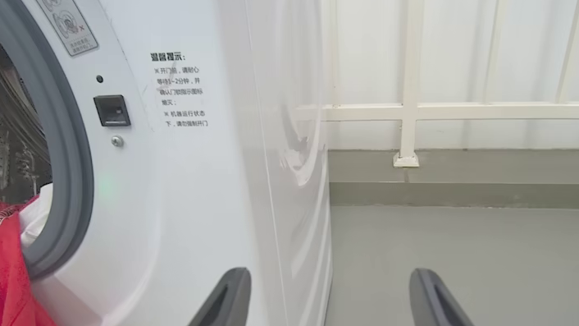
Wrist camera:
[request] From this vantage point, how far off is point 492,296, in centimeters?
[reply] 70.8 cm.
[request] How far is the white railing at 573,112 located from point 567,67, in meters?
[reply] 0.115 m.
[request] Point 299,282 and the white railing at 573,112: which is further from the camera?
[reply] The white railing at 573,112.
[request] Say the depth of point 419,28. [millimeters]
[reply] 1030 mm.
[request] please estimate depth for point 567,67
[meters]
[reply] 1.017 m.
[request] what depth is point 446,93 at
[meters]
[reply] 1.133 m.
